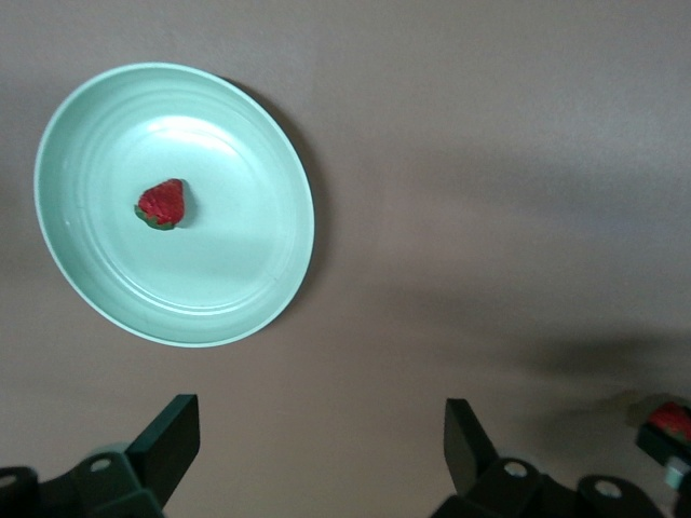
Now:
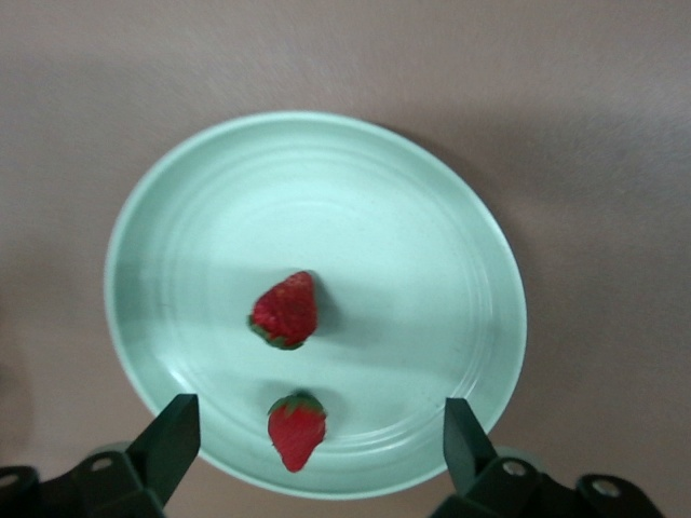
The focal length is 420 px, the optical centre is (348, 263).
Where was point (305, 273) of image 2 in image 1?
[177, 180]
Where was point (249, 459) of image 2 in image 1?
[144, 323]
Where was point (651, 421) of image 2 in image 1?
[419, 286]
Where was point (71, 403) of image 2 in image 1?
[11, 294]
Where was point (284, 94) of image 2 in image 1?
[158, 55]
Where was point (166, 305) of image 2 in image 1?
[81, 206]
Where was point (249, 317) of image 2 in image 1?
[135, 206]
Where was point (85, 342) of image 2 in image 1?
[22, 242]
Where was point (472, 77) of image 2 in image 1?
[276, 45]
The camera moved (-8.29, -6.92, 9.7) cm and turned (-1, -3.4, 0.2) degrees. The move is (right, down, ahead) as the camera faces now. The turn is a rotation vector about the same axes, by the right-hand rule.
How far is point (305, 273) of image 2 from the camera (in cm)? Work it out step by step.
In image 1: (177, 180)
Lens distortion: small
Without the rotation = (177, 180) rotated by (1, 3.4, -0.2) degrees = (205, 175)
Disparity in x = 205 - 305 = -100 px
Pixels from centre = 205 - 348 = -143 px
Depth = (focal length · move right - pixels from centre · move ahead) / disparity = (420 · (-8.29) - (-143) · 9.7) / (-100) = (-3481.8 - (-1387.1)) / (-100) = -2094.7 / (-100) = 20.9 cm
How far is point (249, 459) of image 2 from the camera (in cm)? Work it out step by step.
In image 1: (144, 323)
Lens distortion: small
Without the rotation = (144, 323) rotated by (1, 3.4, -0.2) degrees = (175, 315)
Disparity in y = 315 - 459 = -144 px
Pixels from centre = 315 - 263 = 52 px
Depth = (focal length · move down - pixels from centre · move ahead) / disparity = (420 · (-6.92) - 52 · 9.7) / (-144) = (-2906.4 - 504.4) / (-144) = -3410.8 / (-144) = 23.7 cm
